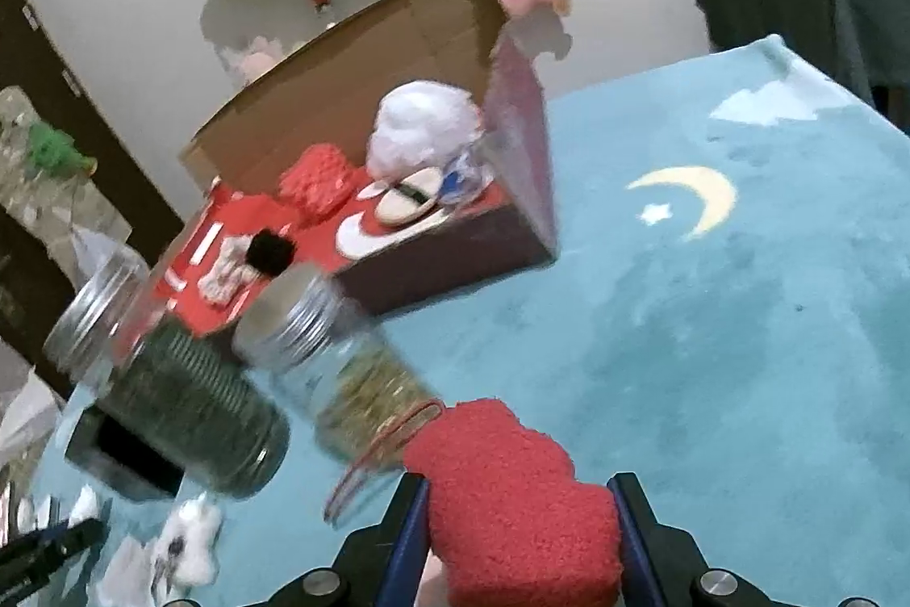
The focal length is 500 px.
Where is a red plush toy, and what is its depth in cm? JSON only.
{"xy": [526, 538], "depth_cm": 9.6}
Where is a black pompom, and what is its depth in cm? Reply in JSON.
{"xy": [270, 254], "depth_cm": 34.7}
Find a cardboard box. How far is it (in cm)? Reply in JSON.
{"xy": [440, 28], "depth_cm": 34.9}
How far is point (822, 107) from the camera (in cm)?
22.4
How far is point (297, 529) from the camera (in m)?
0.19
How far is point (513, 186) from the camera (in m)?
0.20
